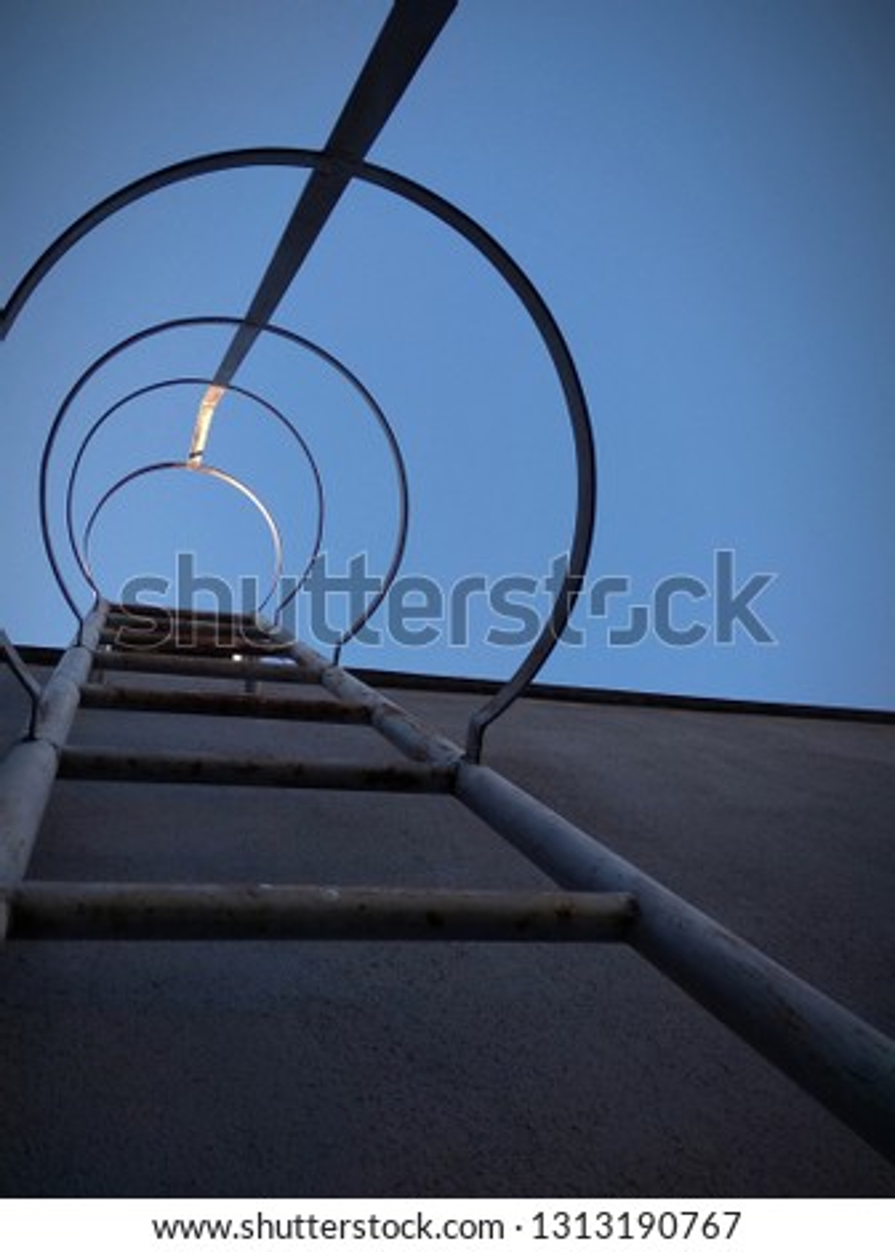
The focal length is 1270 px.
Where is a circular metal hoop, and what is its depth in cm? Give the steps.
Pixel: (512, 283)
Edge pixels: (187, 161), (587, 544)
Size in the image = sqrt((587 - 187)**2 + (544 - 161)**2) = 554 px
Actual size ~ 64.6 cm
Depth = focal length * actual size / size in the image = 1270 * 64.6 / 554 = 148.1 cm
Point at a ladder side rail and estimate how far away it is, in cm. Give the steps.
Pixel: (376, 707)
Edge pixels: (270, 629), (456, 763)
Size in the image = sqrt((456 - 270)**2 + (763 - 629)**2) = 229 px
Actual size ~ 30.7 cm
Depth = focal length * actual size / size in the image = 1270 * 30.7 / 229 = 170.3 cm
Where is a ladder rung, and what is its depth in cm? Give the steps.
Pixel: (249, 771)
Edge pixels: (59, 763), (451, 779)
Size in the image = sqrt((451 - 59)**2 + (779 - 763)**2) = 392 px
Actual size ~ 42.1 cm
Depth = focal length * actual size / size in the image = 1270 * 42.1 / 392 = 136.4 cm
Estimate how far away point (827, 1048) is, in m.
0.94
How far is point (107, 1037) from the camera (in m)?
1.17
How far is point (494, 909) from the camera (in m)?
1.09
